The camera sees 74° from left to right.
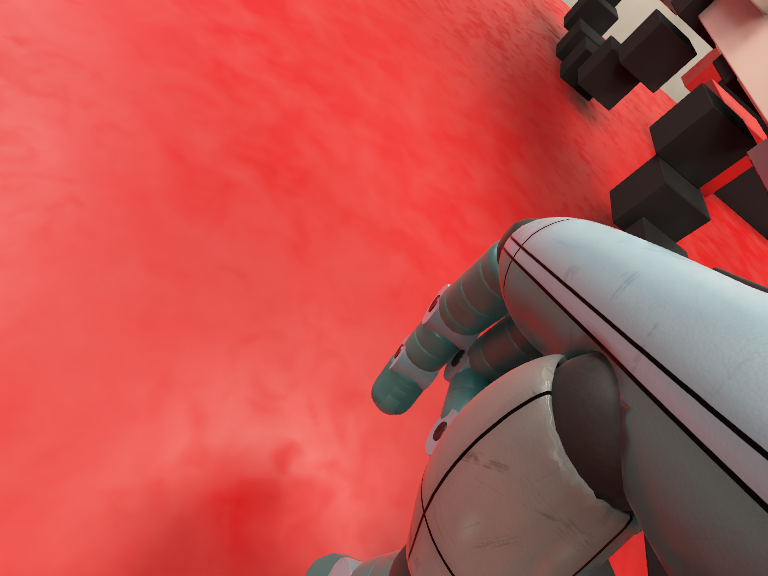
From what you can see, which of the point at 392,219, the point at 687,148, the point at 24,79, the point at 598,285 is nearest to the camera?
the point at 598,285

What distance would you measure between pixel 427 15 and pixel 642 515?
0.76 metres

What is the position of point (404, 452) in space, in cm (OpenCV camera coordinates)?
(1.2, 9.6, 29.9)

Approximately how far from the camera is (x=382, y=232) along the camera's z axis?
1.305 feet

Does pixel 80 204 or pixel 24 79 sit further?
pixel 24 79

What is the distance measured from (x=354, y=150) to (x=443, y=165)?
0.356 ft

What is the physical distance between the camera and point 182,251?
0.956ft

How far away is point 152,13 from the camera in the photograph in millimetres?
391

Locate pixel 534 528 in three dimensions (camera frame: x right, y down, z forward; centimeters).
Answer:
(2.5, 3.9, 8.3)

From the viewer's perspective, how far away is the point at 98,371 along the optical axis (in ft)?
0.77

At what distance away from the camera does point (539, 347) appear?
115 mm

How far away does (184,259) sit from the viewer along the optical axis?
0.29 meters

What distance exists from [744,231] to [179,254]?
1.10 meters

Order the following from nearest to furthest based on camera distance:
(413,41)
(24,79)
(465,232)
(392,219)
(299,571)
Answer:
(299,571)
(24,79)
(392,219)
(465,232)
(413,41)

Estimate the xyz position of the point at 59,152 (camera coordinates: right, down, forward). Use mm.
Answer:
(-180, -75, 283)

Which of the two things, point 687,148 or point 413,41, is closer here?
point 687,148

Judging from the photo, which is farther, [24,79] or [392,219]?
[392,219]

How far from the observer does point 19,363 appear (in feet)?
0.72

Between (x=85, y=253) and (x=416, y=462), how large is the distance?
8.36 inches

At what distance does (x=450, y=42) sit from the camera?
700mm

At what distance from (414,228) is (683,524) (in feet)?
1.21

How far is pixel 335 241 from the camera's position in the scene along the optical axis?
36.4 cm

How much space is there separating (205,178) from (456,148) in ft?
0.97
